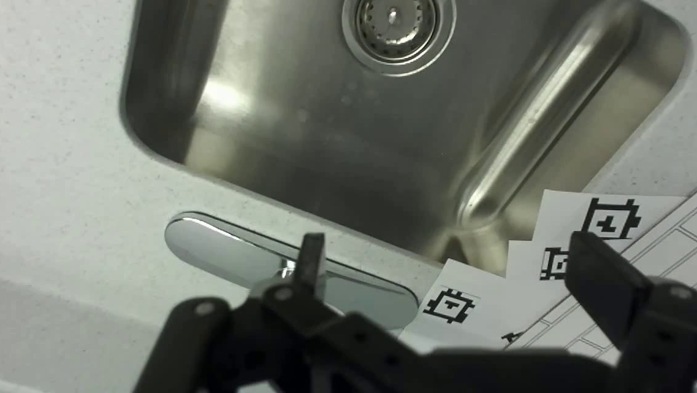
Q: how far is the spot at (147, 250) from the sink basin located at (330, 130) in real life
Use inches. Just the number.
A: 9
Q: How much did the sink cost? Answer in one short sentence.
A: The photo doesn't show what the sink cost, so I can't tell.
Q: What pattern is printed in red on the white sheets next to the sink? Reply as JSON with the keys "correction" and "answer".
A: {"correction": "The printing on the white sheets is black, not red.", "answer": "Blocky square markers and straight lines"}
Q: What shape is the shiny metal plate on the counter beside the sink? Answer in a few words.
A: A long oval with rounded ends
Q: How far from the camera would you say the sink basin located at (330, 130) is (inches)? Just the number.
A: 21
